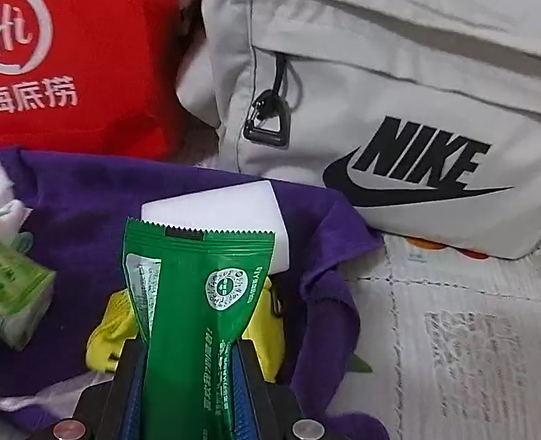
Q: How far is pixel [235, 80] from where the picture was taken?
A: Estimated at 0.289 m.
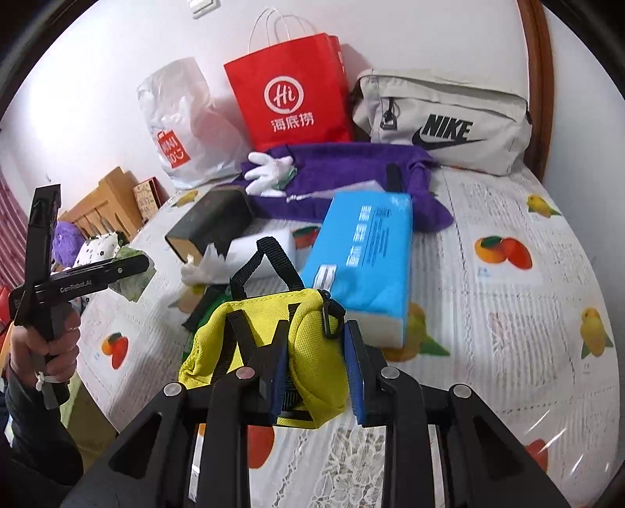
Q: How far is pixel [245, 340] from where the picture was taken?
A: Estimated at 0.123 m.
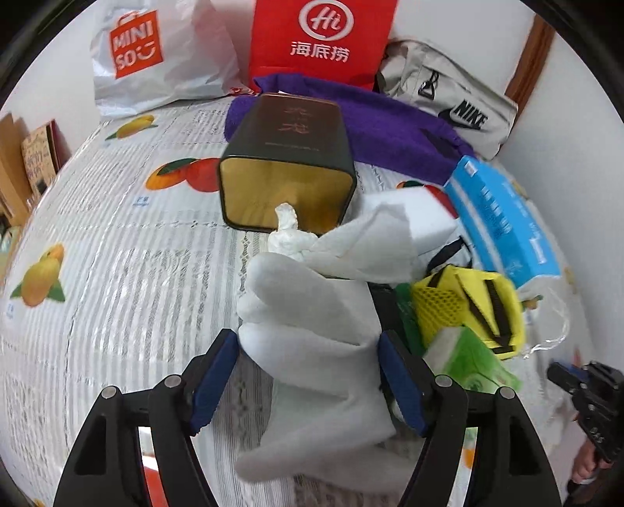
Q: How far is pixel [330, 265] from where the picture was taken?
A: Estimated at 0.130 m.
